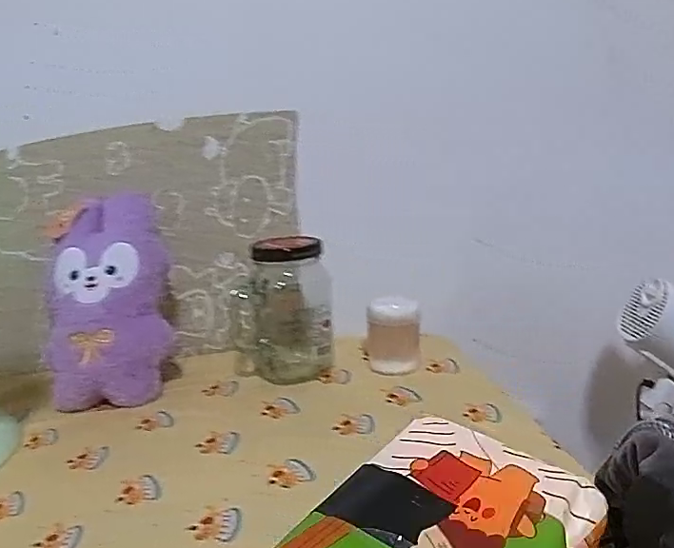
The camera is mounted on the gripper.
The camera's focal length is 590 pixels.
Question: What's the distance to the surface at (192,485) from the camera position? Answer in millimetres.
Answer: 412 mm.

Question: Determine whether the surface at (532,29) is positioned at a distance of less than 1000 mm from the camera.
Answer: Yes.

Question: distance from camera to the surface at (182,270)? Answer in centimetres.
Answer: 66.4 cm.

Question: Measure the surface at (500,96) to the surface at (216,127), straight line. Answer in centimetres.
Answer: 34.1 cm.

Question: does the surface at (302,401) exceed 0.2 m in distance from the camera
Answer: Yes.

